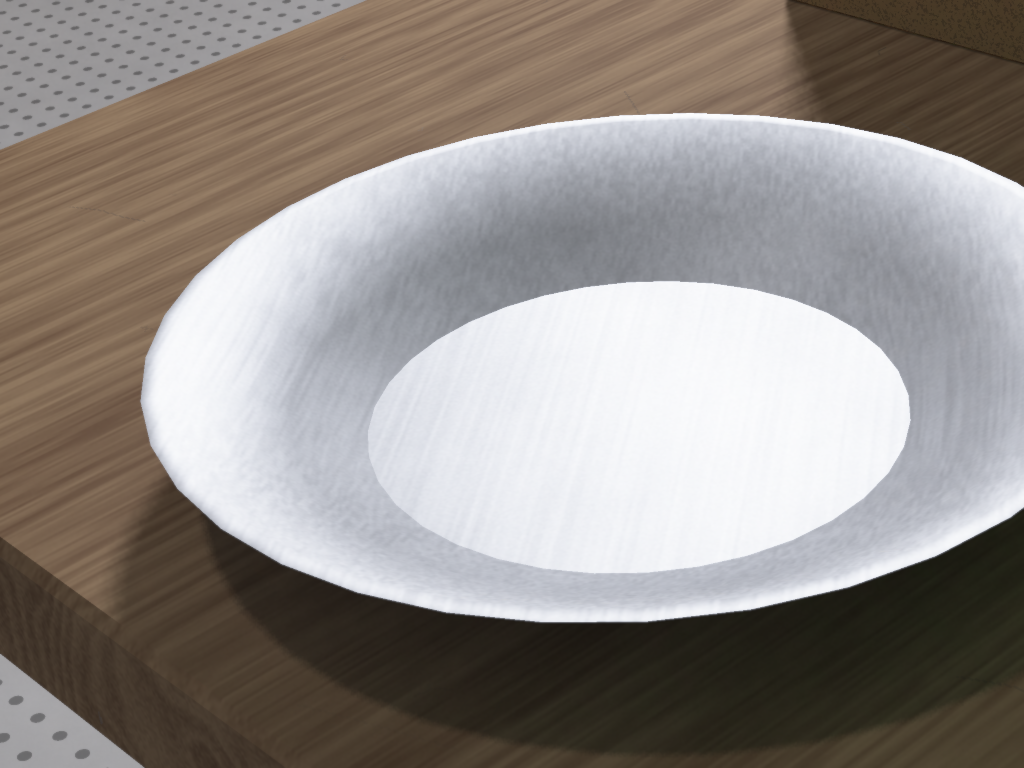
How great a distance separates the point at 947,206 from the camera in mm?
438

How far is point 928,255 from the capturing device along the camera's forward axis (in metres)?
0.43

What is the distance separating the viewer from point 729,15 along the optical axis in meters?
0.57

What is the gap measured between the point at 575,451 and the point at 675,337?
4.1 cm

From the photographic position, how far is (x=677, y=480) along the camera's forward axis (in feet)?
1.29

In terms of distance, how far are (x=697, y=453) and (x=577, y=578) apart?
42 mm

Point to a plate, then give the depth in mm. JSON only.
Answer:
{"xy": [610, 369], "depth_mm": 426}

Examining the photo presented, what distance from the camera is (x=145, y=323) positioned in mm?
464

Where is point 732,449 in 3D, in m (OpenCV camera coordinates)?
(0.037, 0.011, 0.400)

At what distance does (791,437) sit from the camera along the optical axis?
0.40 meters

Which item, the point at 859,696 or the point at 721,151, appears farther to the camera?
the point at 721,151

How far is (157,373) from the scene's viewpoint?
40.3 centimetres

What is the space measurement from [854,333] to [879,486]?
0.165 feet

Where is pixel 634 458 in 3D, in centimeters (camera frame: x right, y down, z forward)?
(2.1, 1.3, 40.1)

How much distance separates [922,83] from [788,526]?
7.05 inches

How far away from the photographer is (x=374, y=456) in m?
0.41

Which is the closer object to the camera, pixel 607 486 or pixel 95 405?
pixel 607 486

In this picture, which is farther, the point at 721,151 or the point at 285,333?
the point at 721,151
